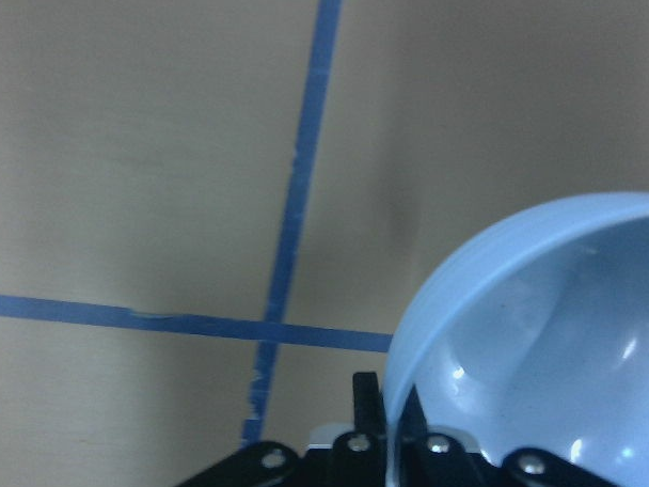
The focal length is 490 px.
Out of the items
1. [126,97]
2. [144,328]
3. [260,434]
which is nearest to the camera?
[126,97]

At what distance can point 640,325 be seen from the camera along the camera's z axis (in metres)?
0.18

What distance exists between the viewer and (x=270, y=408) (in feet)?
0.83

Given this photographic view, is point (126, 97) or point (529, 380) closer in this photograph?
point (529, 380)

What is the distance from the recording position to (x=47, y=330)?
229 millimetres

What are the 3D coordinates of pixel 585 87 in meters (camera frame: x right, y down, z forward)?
(0.126, -0.075, 0.237)

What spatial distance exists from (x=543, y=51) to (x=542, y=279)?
11.8 centimetres

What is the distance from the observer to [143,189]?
222 mm

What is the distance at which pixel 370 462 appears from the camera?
0.358ft

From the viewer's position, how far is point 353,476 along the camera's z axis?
0.10m

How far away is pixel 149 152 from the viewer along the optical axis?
0.720ft

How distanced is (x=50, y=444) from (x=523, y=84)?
0.938 feet

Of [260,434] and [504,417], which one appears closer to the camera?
[504,417]

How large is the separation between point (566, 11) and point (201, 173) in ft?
0.60

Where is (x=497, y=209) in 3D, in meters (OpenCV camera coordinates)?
(0.086, -0.017, 0.245)

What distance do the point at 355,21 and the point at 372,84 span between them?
0.03 m

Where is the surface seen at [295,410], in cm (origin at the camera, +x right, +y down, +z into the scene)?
(-1.5, 8.6, 25.4)

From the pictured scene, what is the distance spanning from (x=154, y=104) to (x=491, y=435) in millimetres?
193

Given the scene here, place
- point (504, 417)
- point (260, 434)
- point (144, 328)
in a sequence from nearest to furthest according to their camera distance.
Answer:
point (504, 417), point (144, 328), point (260, 434)

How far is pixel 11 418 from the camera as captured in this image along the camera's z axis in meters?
0.23

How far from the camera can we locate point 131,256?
228 mm

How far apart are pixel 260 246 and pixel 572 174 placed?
15.8 cm

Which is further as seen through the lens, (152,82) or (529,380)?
(152,82)
